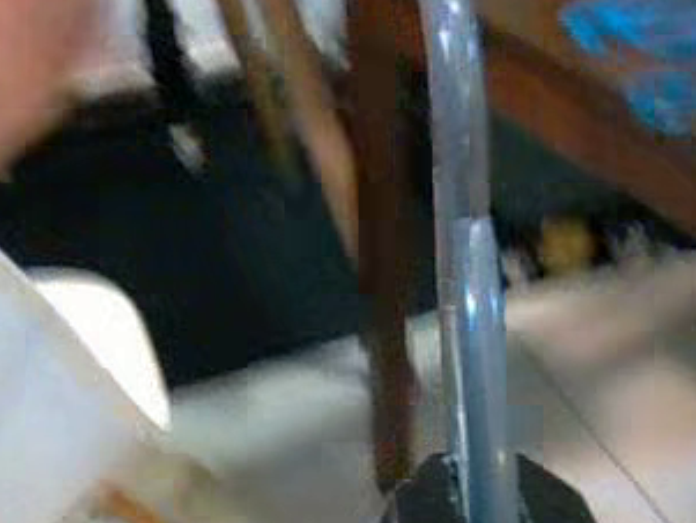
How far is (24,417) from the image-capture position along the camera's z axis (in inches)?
21.64

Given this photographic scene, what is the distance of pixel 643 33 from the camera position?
578 millimetres

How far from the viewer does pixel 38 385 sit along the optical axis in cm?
54.3

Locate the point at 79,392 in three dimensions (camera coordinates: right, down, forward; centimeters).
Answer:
(-16.0, 7.9, 56.0)

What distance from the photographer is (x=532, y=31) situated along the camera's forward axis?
604 mm

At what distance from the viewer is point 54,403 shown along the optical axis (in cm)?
55.5

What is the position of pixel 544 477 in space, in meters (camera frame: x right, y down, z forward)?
(0.019, 0.021, 0.090)

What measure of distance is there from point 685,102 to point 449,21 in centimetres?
45.3

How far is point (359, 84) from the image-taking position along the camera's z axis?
2.770 ft

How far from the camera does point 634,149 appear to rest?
1.747ft

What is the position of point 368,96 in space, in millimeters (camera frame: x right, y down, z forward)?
(19, -145, 848)

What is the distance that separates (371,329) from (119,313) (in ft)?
0.849

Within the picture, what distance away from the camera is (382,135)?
2.843ft

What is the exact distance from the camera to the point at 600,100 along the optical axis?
545 millimetres

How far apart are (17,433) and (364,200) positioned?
17.51 inches
